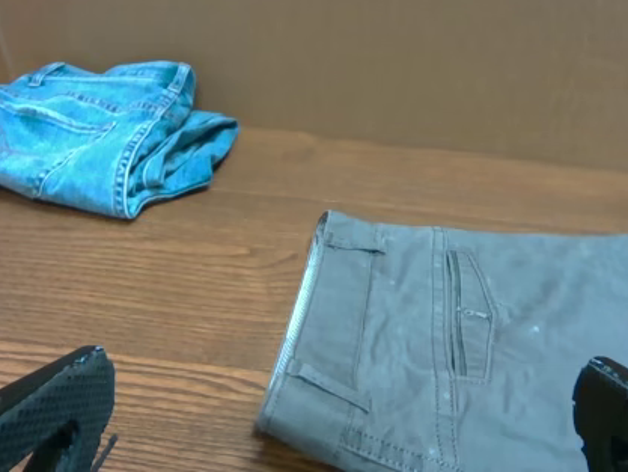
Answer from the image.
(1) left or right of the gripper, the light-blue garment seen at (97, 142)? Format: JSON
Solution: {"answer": "left"}
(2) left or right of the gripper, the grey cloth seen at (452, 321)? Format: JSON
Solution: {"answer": "right"}
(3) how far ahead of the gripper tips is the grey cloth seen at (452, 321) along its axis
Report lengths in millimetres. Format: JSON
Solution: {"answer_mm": 203}
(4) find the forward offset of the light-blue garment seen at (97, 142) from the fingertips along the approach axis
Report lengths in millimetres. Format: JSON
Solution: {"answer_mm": 347}
